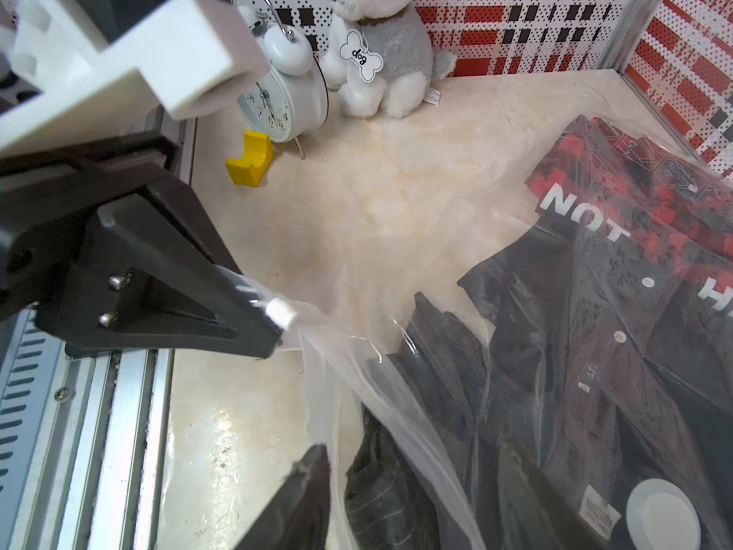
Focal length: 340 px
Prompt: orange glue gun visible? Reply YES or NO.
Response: NO.

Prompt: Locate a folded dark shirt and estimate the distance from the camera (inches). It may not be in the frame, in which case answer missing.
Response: 604,373, 11.0 inches

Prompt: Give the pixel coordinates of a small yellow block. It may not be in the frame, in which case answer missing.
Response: 248,159

